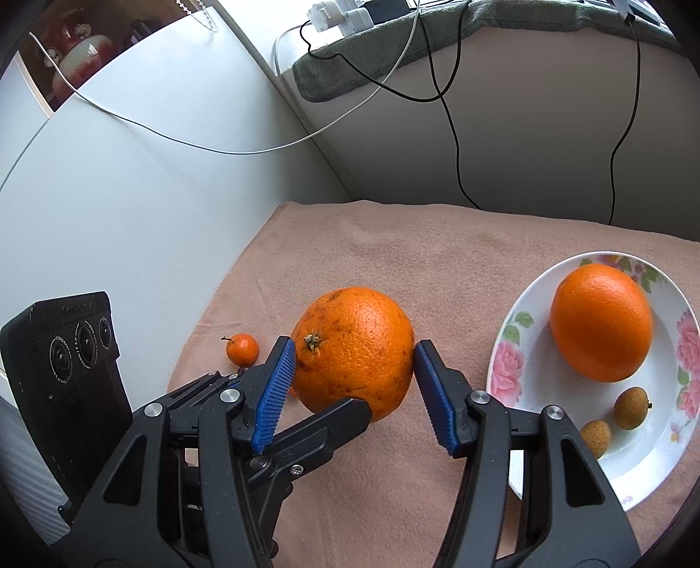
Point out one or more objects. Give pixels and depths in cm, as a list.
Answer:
- stemmed mandarin [242,350]: 25.9 cm
- large rough-skinned orange [355,350]: 10.7 cm
- flowered white plate [503,350]: 14.1 cm

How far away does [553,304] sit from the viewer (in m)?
0.13

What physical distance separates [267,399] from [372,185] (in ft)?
1.56

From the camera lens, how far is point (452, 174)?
1.215ft

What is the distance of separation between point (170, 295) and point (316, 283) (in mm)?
215

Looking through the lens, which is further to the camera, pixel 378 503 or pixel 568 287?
pixel 378 503

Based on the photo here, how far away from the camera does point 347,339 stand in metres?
0.11

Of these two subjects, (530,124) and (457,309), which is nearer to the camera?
(457,309)

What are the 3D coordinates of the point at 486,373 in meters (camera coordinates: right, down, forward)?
(0.093, 0.068, 0.161)

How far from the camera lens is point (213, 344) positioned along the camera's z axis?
31.8 centimetres

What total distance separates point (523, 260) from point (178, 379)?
17.43 inches

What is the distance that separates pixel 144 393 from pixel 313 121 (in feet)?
1.72

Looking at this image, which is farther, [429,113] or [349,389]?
[429,113]

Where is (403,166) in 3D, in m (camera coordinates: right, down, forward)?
(0.084, -0.181, 0.411)

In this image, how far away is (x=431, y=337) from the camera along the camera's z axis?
20.0cm

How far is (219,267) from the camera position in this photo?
37.2 centimetres

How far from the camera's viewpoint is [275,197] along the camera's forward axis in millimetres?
430

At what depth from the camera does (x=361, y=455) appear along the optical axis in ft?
0.55
